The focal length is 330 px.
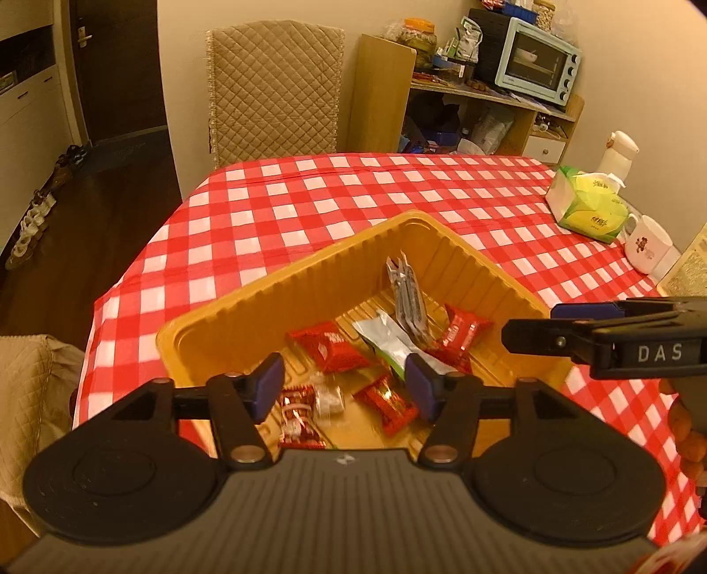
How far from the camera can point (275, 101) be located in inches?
36.23

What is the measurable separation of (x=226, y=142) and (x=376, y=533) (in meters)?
1.100

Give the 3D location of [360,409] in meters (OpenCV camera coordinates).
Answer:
(0.012, 0.103, 0.248)

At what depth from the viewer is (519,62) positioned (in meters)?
0.928

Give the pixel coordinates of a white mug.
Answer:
(650, 249)

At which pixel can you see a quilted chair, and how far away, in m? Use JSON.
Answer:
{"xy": [274, 88], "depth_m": 0.895}

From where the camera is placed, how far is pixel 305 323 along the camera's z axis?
285 mm

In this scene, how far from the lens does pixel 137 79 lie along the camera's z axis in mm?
1864

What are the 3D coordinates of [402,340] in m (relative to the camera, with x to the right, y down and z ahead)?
(0.047, 0.050, 0.267)

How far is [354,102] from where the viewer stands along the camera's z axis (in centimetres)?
117.5

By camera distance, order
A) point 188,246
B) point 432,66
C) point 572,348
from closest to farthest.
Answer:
point 572,348, point 188,246, point 432,66

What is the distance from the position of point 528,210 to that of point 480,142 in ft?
2.977

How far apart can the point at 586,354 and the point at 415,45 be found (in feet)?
3.905

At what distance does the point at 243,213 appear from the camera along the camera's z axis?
40.3 cm

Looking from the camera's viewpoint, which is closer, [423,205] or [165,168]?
[423,205]

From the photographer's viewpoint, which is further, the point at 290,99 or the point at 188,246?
the point at 290,99

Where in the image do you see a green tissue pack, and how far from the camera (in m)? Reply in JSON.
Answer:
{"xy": [587, 207], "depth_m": 0.430}

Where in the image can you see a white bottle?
(619,149)

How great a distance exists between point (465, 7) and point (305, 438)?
4.991ft

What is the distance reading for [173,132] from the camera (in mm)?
1056

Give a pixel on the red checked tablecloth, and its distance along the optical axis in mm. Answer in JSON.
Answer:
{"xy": [353, 194], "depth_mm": 454}

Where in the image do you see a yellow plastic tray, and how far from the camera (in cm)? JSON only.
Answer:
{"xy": [309, 287], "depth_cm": 27.0}

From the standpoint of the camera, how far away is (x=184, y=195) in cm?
127.8
